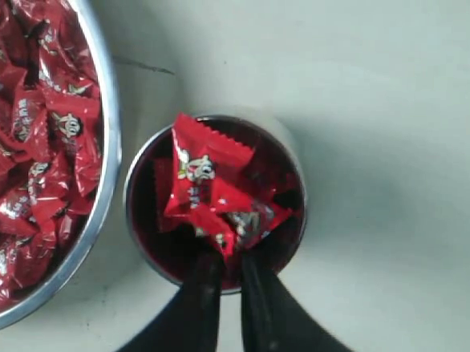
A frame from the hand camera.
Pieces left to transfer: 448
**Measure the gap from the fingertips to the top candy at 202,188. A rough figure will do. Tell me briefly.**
I'd put it at 3 cm.

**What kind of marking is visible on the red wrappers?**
A black and white printed design

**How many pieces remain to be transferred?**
448 pieces

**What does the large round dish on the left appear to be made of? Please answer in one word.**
Metal

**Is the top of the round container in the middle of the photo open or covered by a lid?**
Open

